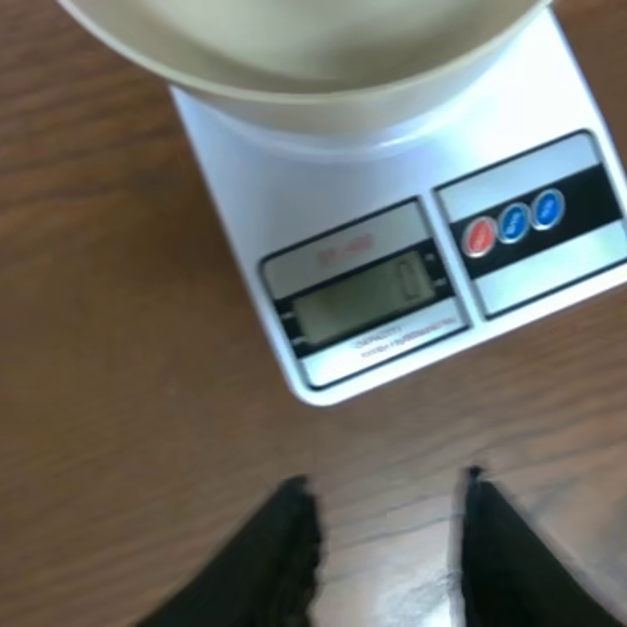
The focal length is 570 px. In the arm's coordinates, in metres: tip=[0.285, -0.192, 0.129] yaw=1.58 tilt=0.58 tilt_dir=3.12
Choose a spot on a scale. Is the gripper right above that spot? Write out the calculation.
Scale: pixel (424, 232)
Going straight down, the gripper lands at: (381, 438)
Gap right in the picture ≈ 0.016 m
Gap up in the picture ≈ 0.081 m
Picture right, in the arm's axes = (cos(yaw), sin(yaw)) = (cos(1.58), sin(1.58)) = (-0.009, 1.000)
Picture up, in the arm's axes = (-sin(yaw), cos(yaw)) = (-1.000, -0.009)
Move = gap right × picture right + gap up × picture up = 0.016 × (-0.009, 1.000) + 0.081 × (-1.000, -0.009) = (-0.081, 0.015) m
Goal = tip + move = (0.285, -0.192) + (-0.081, 0.015) = (0.204, -0.177) m
Length of the move = √((-0.081)² + 0.015²) = 0.082 m
Lined up (within 0.02 m)? 0.082 ≥ 0.02, so no
